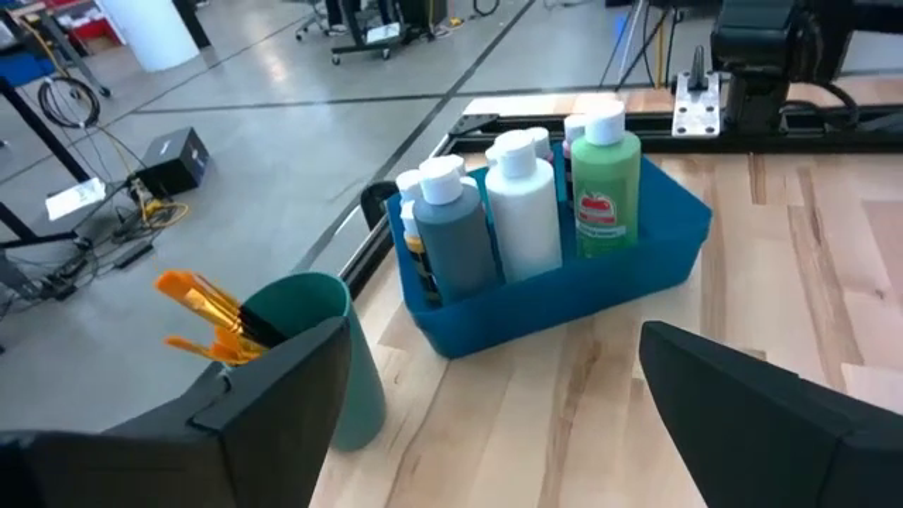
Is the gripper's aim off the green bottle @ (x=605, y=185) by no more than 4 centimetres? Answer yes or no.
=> no
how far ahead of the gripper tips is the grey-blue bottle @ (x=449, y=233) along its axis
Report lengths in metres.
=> 0.200 metres
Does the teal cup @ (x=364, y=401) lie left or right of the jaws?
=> left
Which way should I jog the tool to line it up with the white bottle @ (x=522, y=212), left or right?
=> right
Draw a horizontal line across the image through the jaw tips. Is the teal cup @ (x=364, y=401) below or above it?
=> below
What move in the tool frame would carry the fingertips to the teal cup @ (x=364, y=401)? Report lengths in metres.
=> left by 0.074 metres, down by 0.148 metres and forward by 0.169 metres
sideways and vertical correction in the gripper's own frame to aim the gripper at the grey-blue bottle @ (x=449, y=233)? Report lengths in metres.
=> left by 0.015 metres and down by 0.034 metres
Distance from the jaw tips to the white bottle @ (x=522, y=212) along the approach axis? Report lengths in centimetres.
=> 21.7 centimetres
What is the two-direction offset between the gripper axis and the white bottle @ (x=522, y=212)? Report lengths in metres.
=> right by 0.036 metres and down by 0.024 metres
